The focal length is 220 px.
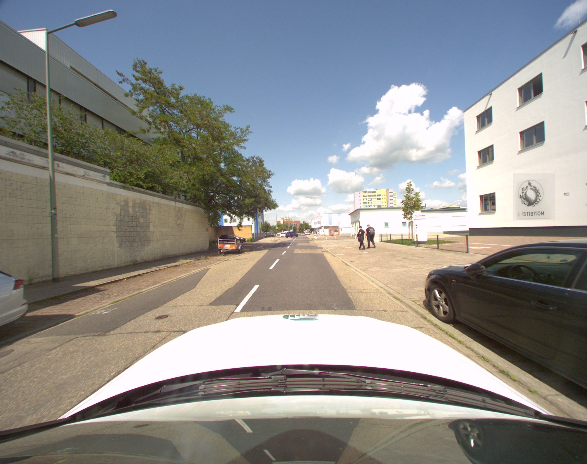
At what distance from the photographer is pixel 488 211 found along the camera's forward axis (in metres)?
21.7

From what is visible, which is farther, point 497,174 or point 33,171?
point 497,174

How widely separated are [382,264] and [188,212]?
14343 millimetres

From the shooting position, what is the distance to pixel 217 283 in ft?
22.8

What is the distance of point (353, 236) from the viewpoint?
138 ft

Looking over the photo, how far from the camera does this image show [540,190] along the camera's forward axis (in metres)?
20.4

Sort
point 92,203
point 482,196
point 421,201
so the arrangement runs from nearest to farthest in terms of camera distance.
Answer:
point 92,203
point 421,201
point 482,196

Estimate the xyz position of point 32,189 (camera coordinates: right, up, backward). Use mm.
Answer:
(-8682, 1340, -7202)

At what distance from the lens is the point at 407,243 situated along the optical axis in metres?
18.3

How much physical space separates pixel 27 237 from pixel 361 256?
44.7 ft

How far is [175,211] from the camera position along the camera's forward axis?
49.7ft

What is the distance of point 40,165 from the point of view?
24.1 feet

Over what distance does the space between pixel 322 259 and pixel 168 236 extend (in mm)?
10081

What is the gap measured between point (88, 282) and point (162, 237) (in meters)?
6.34

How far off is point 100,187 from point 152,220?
3.50m

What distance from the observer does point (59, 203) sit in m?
7.86

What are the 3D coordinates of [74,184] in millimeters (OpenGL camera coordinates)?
(-8640, 1774, -8507)

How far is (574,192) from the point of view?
1456cm

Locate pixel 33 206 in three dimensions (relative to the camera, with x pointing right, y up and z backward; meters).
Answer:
(-8.65, 0.78, -7.18)

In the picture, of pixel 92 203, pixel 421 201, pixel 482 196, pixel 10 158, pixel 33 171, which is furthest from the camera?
pixel 482 196

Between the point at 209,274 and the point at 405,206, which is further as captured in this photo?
the point at 405,206

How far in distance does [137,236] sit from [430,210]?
119 feet
